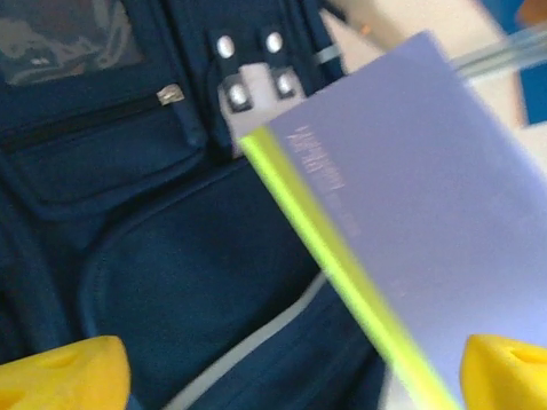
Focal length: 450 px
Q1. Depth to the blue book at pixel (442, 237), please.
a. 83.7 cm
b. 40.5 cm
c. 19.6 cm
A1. c

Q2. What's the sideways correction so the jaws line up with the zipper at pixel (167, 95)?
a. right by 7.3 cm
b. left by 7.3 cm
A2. b

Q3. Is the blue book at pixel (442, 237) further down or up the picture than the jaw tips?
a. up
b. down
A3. a

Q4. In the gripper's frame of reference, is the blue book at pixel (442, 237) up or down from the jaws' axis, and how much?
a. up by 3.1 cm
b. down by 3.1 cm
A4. b

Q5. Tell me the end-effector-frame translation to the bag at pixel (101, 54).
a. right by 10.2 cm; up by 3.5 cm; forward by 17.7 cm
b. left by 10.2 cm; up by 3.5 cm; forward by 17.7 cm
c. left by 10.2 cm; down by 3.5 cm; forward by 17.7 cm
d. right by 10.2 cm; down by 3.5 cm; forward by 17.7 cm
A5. b

